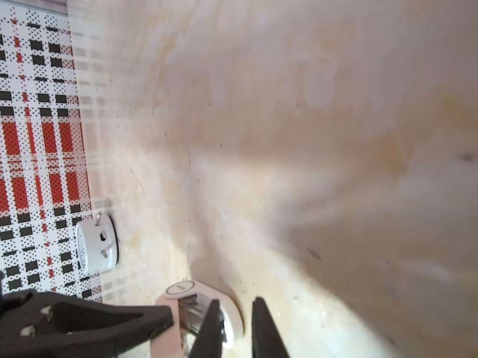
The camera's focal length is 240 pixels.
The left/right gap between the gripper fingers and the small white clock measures 214 millimetres to the left.
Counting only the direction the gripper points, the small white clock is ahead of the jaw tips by 236 millimetres.
